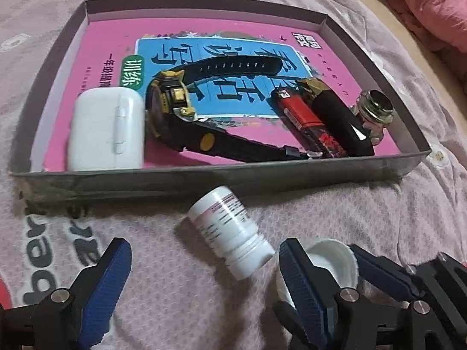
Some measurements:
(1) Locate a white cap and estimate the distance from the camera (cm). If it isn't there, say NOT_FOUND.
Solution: 335,257, 14.0 centimetres
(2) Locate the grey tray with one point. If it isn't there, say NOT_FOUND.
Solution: 212,179
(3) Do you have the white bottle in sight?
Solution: Yes
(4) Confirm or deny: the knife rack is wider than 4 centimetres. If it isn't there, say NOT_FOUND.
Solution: NOT_FOUND
